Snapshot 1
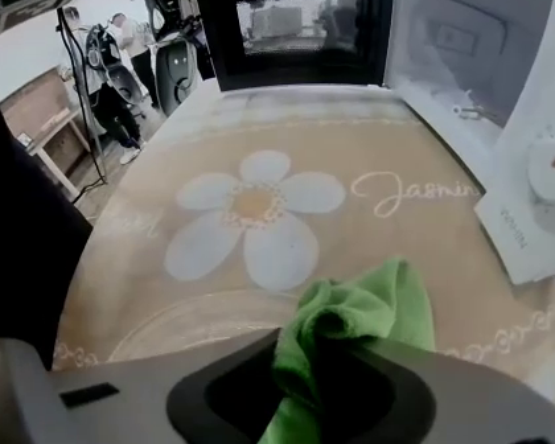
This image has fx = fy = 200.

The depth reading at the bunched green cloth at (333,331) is 8.5 centimeters.
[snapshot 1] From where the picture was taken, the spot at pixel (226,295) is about 14.3 centimeters away.
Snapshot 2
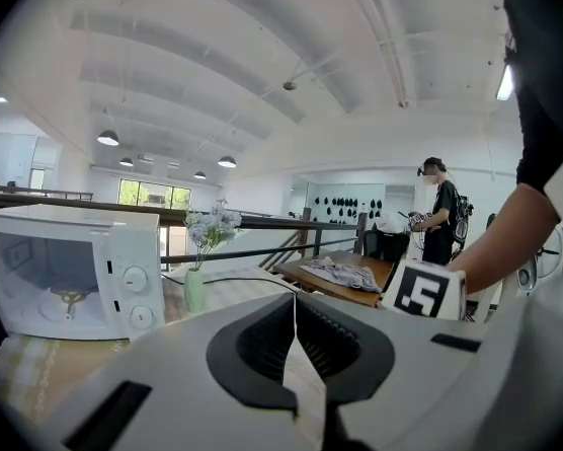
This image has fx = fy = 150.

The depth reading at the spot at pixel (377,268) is 102.4 centimeters.
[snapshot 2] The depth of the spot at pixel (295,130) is 376.1 centimeters.
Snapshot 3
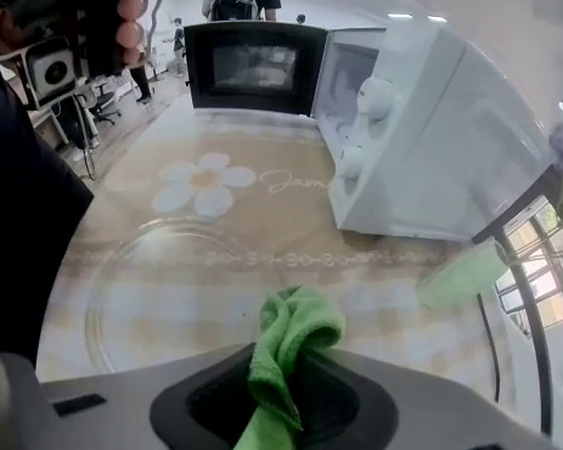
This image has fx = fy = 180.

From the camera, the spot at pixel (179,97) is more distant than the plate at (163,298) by 42.5 centimeters.
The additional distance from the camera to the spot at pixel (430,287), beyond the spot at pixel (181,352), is 5.1 centimeters.
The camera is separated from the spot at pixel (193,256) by 21.4 centimeters.
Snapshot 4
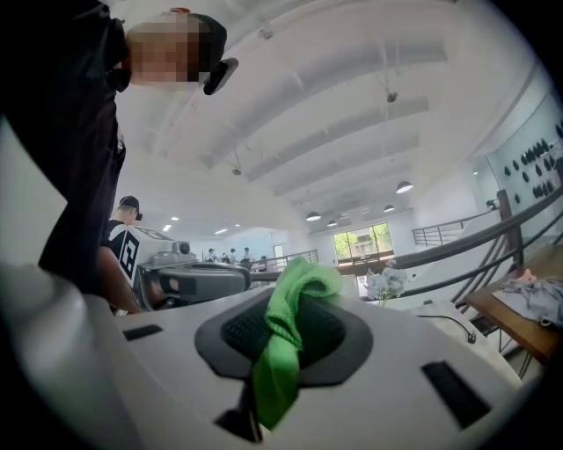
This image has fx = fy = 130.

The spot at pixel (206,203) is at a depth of 306.9 centimeters.
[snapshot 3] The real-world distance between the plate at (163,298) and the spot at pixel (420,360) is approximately 32.2 centimeters.
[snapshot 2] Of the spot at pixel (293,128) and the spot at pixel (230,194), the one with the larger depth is the spot at pixel (230,194).
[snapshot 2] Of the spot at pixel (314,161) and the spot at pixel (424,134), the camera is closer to the spot at pixel (424,134).
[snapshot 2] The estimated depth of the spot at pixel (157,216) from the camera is 39.3 centimeters.
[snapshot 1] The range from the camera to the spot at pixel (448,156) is 20.3 centimeters.
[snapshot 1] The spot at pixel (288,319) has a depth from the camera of 12.6 centimeters.
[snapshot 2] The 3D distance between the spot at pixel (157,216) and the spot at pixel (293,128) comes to 440.5 centimeters.
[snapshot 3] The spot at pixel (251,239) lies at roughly 24.1 centimeters from the camera.
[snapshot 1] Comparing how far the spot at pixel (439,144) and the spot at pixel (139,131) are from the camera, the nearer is the spot at pixel (439,144).
